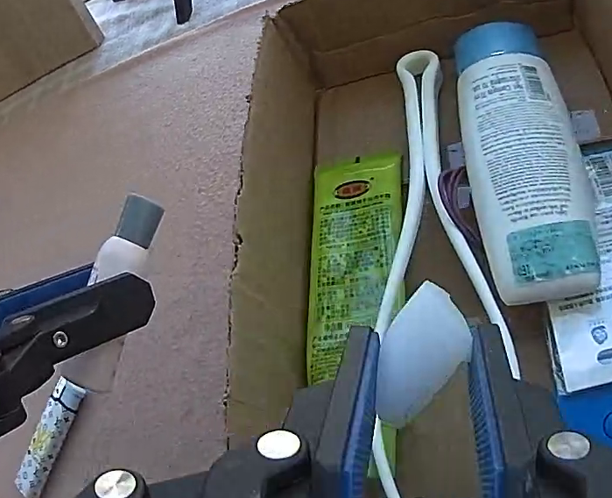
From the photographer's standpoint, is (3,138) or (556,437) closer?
(556,437)

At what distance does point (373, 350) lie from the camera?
11.3 centimetres

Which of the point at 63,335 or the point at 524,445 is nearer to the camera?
the point at 524,445

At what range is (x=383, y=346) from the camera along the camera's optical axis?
11.7 cm

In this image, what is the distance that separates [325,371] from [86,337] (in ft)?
0.30

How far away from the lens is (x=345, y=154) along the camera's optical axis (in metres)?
0.28

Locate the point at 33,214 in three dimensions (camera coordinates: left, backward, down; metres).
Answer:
(0.222, -0.398, -0.023)

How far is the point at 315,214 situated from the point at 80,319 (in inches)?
5.00

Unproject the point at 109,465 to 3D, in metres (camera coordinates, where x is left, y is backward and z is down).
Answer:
(0.111, -0.265, 0.117)

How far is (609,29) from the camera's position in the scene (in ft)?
0.67

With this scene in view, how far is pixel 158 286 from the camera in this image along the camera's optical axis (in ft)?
0.99

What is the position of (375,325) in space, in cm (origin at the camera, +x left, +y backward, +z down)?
(-2.7, -21.1, 3.0)

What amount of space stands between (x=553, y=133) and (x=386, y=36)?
0.393 ft

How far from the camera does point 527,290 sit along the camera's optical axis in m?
0.17

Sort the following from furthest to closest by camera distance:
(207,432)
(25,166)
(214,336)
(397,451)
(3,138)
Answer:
(3,138) > (25,166) > (214,336) > (207,432) > (397,451)

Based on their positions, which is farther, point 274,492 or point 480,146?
point 480,146

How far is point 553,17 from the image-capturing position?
0.25 m

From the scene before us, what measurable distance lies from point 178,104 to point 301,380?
0.776 feet

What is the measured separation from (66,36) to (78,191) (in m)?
0.20

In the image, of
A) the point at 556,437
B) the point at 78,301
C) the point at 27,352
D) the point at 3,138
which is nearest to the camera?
the point at 556,437

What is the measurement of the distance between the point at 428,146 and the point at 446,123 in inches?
1.67

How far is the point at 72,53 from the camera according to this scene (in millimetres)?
493

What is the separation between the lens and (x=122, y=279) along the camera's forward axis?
176 millimetres
